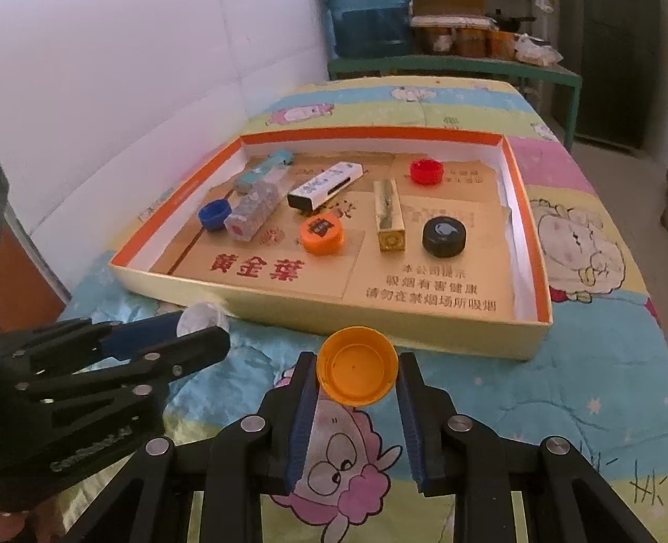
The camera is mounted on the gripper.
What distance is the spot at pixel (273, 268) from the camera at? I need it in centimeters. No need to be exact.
22 cm

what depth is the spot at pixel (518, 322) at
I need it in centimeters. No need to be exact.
13 cm

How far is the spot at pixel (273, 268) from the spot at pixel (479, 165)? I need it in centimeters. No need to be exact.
21 cm

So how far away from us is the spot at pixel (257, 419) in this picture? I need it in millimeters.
80 mm

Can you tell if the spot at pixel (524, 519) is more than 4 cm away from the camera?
yes

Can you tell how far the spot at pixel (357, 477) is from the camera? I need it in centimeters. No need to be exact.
12 cm

